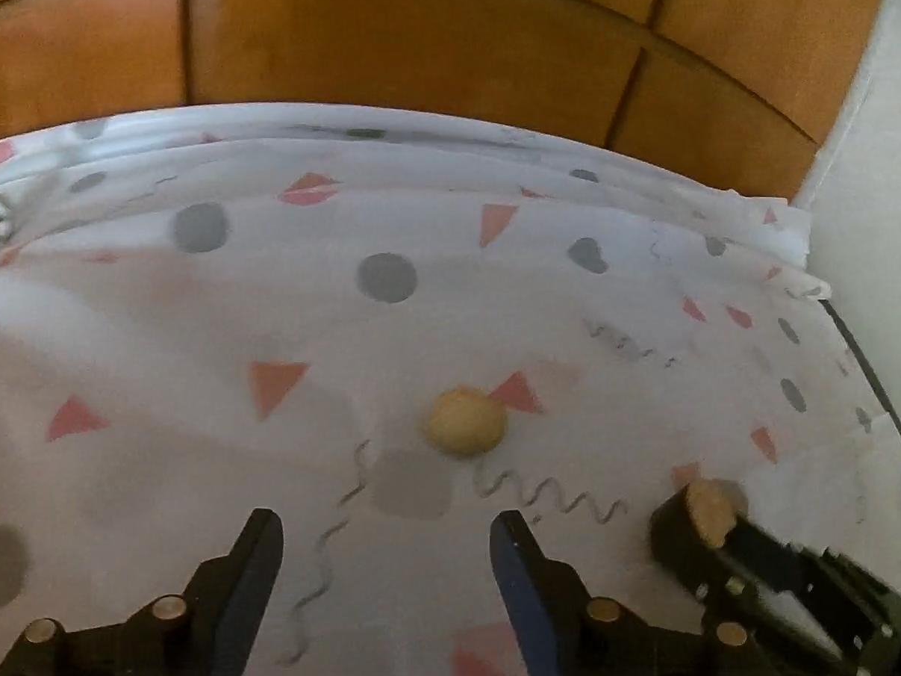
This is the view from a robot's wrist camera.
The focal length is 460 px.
Query: I need the width of the small yellow fruit located at (466, 423).
A: 2.3 inches B: 1.1 inches
Result: B
